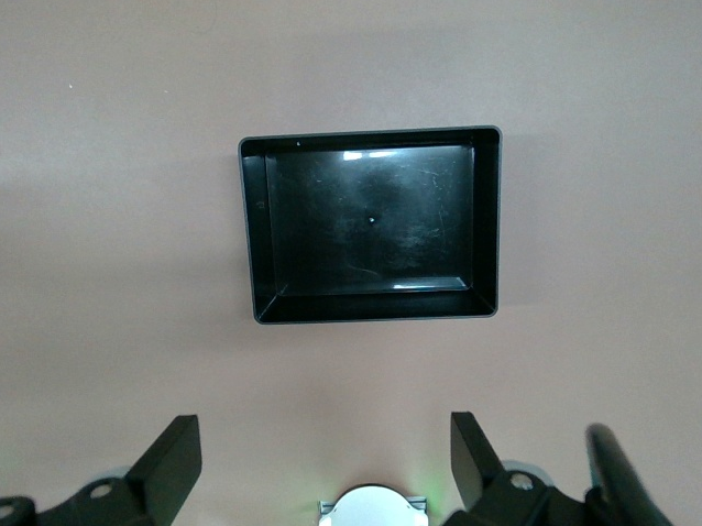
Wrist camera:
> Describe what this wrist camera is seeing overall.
A black, rectangular, open-topped tray sits on a plain pale surface, and it looks empty apart from some scuffs and reflections. Dark gripper parts come in at the lower left and lower right. Between them, at the bottom edge, is a rounded white part with a faint green glow beside it.
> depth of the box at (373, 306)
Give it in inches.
23.8 inches.
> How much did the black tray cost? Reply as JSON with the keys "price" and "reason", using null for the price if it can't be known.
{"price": null, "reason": "The photo doesn't show what the tray cost."}
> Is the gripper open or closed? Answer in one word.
Open
